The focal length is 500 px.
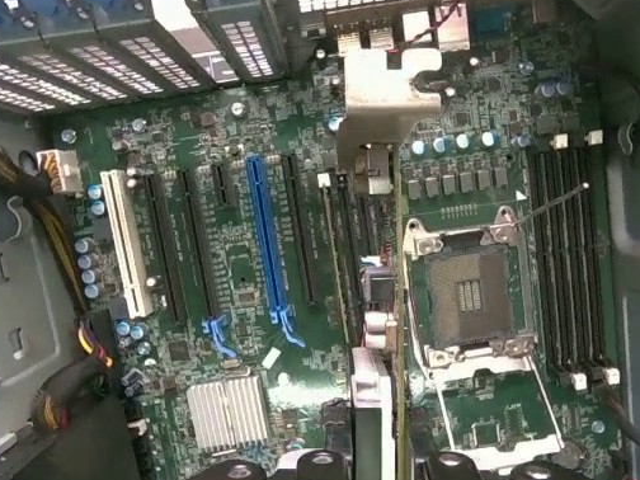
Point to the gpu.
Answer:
(371, 393)

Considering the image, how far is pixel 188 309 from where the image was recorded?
0.307 m

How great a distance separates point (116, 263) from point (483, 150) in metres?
0.230

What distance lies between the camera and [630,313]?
0.288 m

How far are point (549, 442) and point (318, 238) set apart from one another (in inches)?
6.85

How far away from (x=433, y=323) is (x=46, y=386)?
212 millimetres

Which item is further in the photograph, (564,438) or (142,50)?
(564,438)

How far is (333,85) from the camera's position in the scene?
0.974 ft

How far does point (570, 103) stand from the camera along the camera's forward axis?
293 millimetres

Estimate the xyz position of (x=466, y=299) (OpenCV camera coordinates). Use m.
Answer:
(0.090, 0.036, 0.301)

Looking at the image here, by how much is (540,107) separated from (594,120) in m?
0.034

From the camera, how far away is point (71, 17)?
190 millimetres

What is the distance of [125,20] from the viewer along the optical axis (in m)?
0.191

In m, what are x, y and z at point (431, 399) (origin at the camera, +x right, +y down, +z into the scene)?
(0.070, 0.100, 0.305)

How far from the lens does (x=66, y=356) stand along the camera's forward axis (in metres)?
0.289

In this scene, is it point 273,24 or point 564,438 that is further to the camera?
point 564,438

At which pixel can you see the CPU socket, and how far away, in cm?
(470, 291), 30.1 cm

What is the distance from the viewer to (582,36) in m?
0.291

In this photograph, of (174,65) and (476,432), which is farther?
(476,432)
